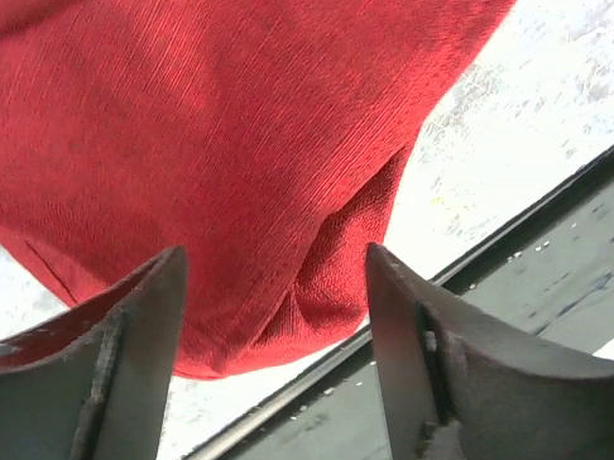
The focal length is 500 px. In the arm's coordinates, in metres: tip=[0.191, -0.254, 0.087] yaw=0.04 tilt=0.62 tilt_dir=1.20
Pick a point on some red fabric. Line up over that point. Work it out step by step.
Red fabric: at (148, 71)
Going straight down, the gripper lands at: (270, 251)
Gap right in the picture ≈ -0.032 m
Gap up in the picture ≈ 0.053 m
Picture right, in the arm's axes = (cos(yaw), sin(yaw)) = (cos(0.04), sin(0.04)) = (0.999, 0.040)
Picture up, in the arm's axes = (-sin(yaw), cos(yaw)) = (-0.040, 0.999)
Move = gap right × picture right + gap up × picture up = -0.032 × (0.999, 0.040) + 0.053 × (-0.040, 0.999) = (-0.034, 0.052) m
Goal = tip + move = (0.191, -0.254) + (-0.034, 0.052) = (0.157, -0.202) m
Distance to move = √((-0.034)² + 0.052²) = 0.062 m
Lined up before moving (within 0.02 m)? 0.062 ≥ 0.02, so no
